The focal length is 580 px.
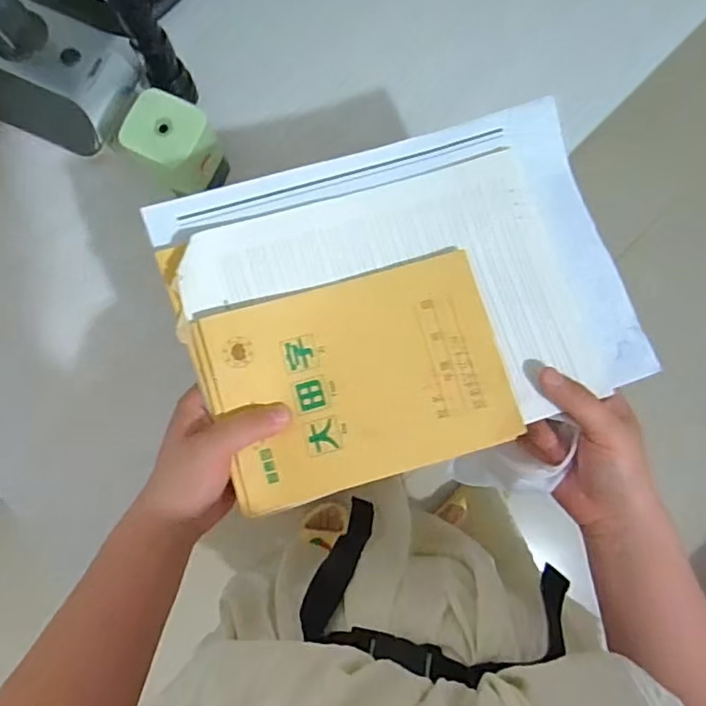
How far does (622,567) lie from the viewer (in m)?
0.380

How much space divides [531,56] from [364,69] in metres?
0.180

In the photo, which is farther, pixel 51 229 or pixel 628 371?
pixel 51 229

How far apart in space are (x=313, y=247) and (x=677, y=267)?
183.6 cm

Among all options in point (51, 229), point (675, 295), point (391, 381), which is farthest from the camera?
point (675, 295)

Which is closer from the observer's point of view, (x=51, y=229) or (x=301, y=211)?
(x=301, y=211)

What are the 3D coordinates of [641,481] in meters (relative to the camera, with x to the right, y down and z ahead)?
(0.186, 0.083, 0.376)

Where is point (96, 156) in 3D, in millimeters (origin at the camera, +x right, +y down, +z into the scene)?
(-270, -207, 616)

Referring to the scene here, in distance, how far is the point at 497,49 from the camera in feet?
2.079

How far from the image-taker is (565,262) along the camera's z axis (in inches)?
16.19

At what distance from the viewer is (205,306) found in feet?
1.229

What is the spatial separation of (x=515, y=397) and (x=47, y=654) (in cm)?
31.7

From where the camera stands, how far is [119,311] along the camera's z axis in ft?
1.977

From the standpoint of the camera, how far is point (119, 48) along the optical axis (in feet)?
1.987

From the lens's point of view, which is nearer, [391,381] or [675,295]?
[391,381]

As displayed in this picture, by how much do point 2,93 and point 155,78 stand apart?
0.180 meters

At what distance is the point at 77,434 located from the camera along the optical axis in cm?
58.4

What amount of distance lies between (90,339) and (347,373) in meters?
0.334

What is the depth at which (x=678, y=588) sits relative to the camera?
36.9cm

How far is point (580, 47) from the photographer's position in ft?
2.054

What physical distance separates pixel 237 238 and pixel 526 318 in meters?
0.202

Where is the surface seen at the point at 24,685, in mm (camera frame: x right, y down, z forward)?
(-178, 181, 318)

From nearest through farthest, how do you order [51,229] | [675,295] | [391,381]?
[391,381], [51,229], [675,295]
